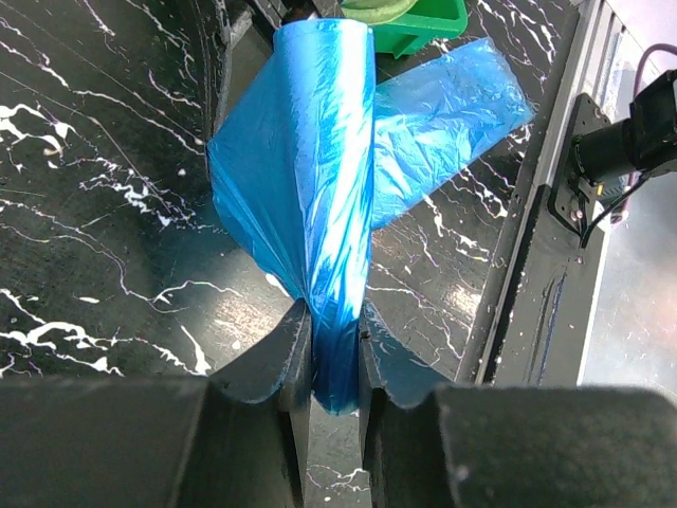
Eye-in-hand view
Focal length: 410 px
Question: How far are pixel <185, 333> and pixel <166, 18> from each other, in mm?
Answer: 229 mm

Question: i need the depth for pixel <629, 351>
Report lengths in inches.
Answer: 20.4 in

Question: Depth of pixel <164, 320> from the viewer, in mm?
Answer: 268 mm

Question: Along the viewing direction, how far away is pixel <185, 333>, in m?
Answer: 0.273 m

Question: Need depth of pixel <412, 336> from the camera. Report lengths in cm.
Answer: 36.1 cm

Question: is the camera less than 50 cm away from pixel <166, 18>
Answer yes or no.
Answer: yes

